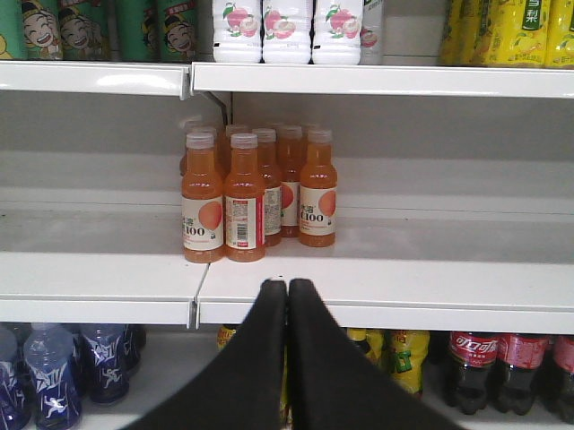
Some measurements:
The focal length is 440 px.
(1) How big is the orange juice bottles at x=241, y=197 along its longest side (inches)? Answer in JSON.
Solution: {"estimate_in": 7.8}
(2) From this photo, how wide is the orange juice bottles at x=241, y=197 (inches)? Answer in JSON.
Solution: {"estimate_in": 2.2}
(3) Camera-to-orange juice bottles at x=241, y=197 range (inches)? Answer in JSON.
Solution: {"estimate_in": 26.0}
